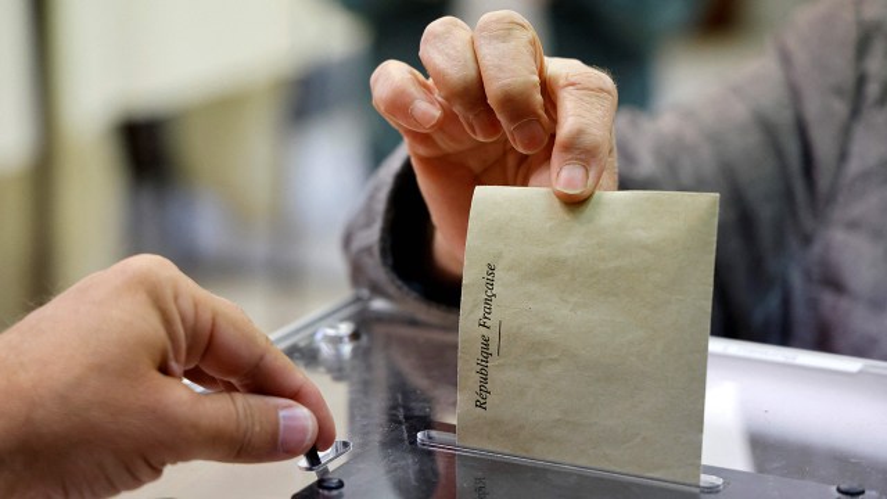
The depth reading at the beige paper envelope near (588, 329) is 22.9 in.
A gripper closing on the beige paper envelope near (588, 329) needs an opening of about 3.6 in.
